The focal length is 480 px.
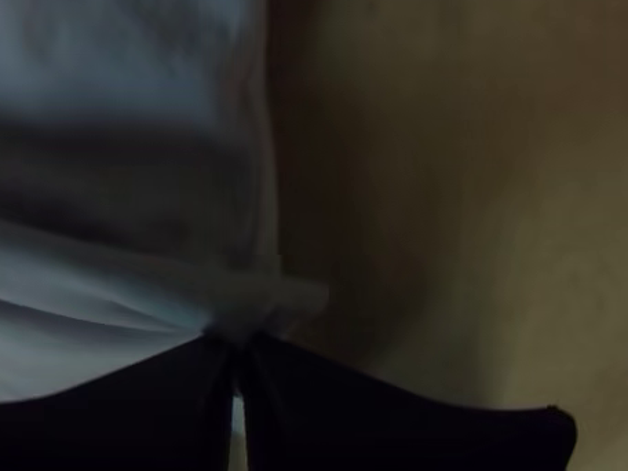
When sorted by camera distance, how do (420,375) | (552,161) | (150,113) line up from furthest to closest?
1. (420,375)
2. (552,161)
3. (150,113)

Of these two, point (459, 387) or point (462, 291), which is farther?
point (459, 387)

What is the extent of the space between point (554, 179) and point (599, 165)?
0.019 metres

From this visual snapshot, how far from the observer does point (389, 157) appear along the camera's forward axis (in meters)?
0.136

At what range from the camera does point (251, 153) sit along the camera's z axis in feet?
0.392

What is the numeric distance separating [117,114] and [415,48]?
0.083m

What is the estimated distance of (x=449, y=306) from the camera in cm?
16.0

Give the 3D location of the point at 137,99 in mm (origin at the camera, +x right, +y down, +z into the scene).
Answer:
(-44, -35, 111)

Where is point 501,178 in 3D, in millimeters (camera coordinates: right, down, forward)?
(59, -17, 140)

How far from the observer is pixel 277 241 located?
0.140m

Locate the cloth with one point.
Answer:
(134,281)

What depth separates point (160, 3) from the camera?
99mm

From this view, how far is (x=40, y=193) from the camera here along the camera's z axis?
4.76 inches

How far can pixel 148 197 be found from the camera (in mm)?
122

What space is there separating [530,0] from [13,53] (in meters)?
0.148

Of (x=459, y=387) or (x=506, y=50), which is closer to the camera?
(x=506, y=50)

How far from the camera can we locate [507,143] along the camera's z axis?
135 mm
